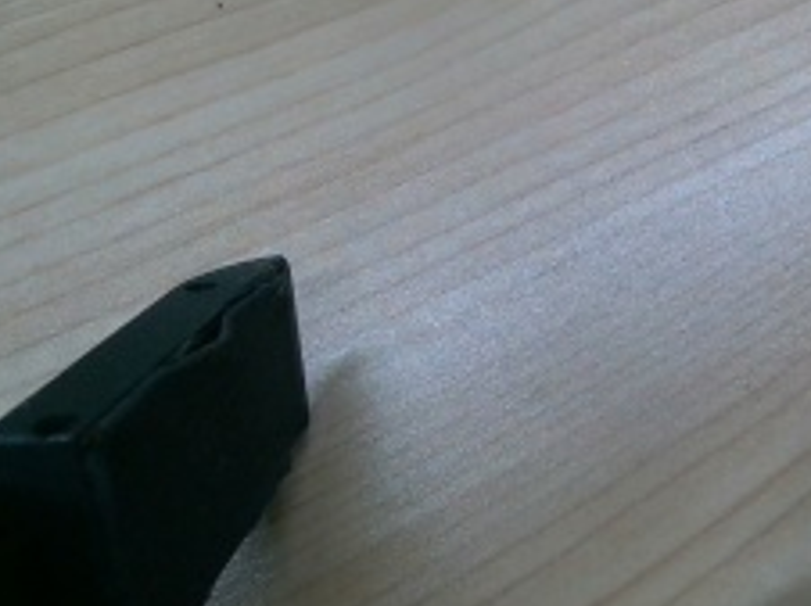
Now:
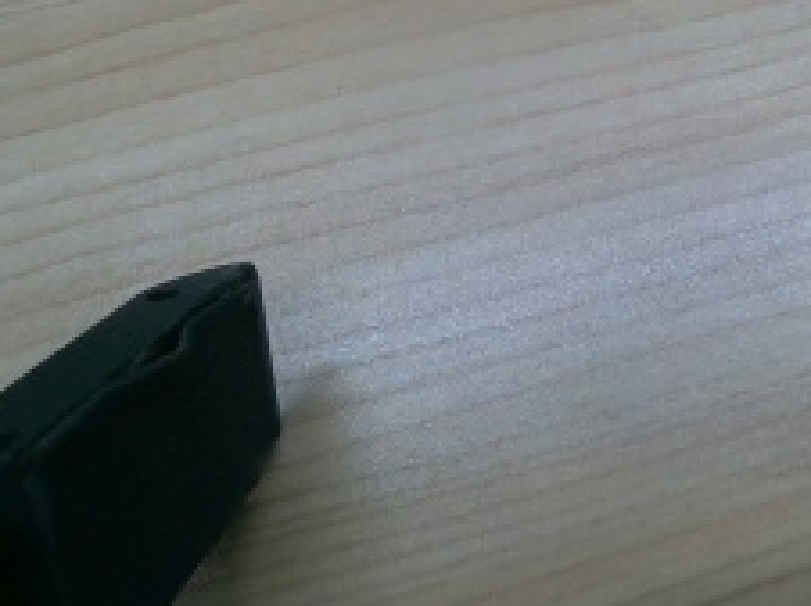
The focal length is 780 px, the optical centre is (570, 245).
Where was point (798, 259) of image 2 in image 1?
[428, 281]
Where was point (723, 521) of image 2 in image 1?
[354, 561]
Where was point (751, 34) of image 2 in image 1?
[382, 63]
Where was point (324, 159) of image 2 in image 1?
out of view
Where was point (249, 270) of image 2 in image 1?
on the gripper
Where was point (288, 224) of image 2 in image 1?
out of view
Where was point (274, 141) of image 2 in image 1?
out of view
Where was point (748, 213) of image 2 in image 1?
[378, 244]
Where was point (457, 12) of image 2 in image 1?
[82, 92]
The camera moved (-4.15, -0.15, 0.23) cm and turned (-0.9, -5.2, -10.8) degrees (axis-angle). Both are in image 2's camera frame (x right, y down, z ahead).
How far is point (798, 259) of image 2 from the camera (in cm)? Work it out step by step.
Same point in image 1: (428, 281)
Lens distortion: small
With the camera's turn undone = (428, 281) rotated by (0.9, 5.2, 10.8) degrees = (497, 248)
Shift in x = 497 - 798 = -301 px
Pixels from centre = 497 - 570 = -73 px
Depth = (focal length * move right - pixels from centre * move ahead) / shift = (780 * (-4.15) - (-73) * 0.23) / (-301) = (-3237 - (-16.79)) / (-301) = -3220.21 / (-301) = 10.7 cm
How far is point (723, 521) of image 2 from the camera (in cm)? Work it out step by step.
Same point in image 1: (354, 561)
Lens distortion: small
With the camera's turn undone = (354, 561) rotated by (0.9, 5.2, 10.8) degrees = (377, 502)
Shift in x = 377 - 723 = -346 px
Pixels from centre = 377 - 570 = -193 px
Depth = (focal length * move right - pixels from centre * move ahead) / shift = (780 * (-4.15) - (-193) * 0.23) / (-346) = (-3237 - (-44.39)) / (-346) = -3192.61 / (-346) = 9.2 cm
